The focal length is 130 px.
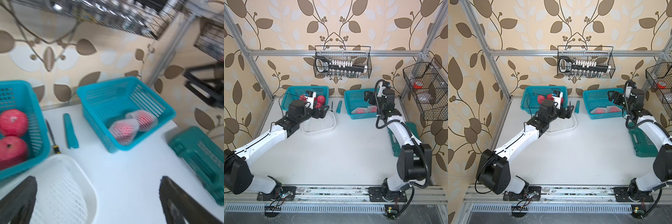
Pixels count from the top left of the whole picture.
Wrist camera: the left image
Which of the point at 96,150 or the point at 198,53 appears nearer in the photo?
the point at 96,150

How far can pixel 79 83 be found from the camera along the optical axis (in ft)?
1.64

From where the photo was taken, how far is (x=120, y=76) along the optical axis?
61.8 cm

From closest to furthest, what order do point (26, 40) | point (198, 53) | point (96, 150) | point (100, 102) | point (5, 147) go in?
point (5, 147), point (26, 40), point (96, 150), point (100, 102), point (198, 53)

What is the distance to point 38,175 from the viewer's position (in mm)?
246

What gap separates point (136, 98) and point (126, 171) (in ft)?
1.13

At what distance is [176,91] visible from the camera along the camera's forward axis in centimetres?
71.9

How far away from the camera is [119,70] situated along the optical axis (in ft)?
1.92

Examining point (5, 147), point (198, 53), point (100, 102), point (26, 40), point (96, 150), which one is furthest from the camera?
point (198, 53)

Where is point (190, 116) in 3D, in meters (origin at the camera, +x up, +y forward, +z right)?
(-0.022, 0.690, 0.394)

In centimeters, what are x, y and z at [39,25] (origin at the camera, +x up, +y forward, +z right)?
(20.6, 29.9, -18.6)

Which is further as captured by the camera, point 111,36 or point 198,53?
point 198,53

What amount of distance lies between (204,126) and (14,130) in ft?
2.54

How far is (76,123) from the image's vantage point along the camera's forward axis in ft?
1.48

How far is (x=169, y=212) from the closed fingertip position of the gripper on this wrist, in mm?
50

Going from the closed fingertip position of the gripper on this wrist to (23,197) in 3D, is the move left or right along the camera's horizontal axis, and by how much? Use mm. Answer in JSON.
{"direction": "left", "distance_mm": 45}

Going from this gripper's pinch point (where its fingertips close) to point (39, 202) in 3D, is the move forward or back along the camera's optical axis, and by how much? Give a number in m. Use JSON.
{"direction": "forward", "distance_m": 0.127}

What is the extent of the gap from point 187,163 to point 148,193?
0.21m

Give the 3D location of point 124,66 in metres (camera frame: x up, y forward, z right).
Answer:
(0.198, 0.591, 0.056)

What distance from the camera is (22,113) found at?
324 mm

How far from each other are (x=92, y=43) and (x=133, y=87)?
29.7cm

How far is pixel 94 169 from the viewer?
0.37m

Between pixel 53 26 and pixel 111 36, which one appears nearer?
pixel 53 26

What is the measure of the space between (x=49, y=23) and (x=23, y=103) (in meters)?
0.23

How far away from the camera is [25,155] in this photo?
0.28m

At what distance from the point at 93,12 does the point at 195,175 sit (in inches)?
23.03

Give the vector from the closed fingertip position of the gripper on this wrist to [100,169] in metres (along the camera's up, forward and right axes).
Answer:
(-0.112, 0.283, -0.026)
